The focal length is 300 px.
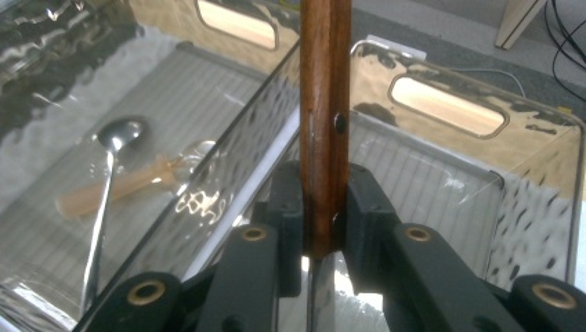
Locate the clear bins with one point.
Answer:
[228,145]

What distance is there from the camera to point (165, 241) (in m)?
0.161

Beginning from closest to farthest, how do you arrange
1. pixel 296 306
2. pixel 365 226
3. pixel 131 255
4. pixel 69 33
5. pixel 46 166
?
1. pixel 365 226
2. pixel 131 255
3. pixel 296 306
4. pixel 46 166
5. pixel 69 33

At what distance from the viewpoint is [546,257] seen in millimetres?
160

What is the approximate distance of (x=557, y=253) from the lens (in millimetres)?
154

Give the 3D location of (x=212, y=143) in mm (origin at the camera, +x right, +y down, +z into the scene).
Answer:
(-69, -20, 258)

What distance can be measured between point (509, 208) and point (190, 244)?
0.231m

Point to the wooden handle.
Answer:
[322, 104]

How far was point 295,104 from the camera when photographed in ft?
0.893

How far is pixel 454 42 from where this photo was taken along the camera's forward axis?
4.480 feet

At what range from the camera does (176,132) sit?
26.4 centimetres

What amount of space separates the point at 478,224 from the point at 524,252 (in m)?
0.050

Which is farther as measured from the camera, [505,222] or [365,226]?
[505,222]

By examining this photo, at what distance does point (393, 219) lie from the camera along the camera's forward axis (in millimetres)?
73

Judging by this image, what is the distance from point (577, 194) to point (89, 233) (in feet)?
1.018

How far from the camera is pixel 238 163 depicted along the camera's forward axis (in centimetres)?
20.8

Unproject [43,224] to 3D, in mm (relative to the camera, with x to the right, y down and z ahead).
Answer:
(-185, 44, 221)

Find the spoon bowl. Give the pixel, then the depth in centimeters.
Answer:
[118, 132], 24.5 centimeters

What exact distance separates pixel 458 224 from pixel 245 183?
169 millimetres

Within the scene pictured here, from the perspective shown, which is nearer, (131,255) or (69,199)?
(131,255)
